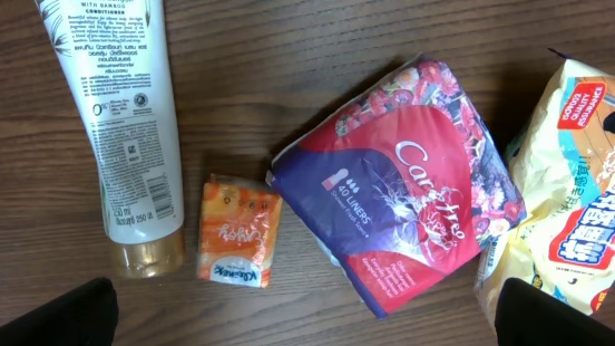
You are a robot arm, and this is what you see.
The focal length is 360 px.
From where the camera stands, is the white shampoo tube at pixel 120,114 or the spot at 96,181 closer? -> the white shampoo tube at pixel 120,114
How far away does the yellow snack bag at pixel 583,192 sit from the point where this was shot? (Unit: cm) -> 22.0 centimeters
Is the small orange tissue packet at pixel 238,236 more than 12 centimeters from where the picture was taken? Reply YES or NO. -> YES
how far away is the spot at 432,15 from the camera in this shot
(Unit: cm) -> 23.8 centimeters
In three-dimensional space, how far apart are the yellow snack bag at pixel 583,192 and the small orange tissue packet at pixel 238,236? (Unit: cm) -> 21.7 centimeters
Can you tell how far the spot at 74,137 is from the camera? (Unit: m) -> 0.240 meters
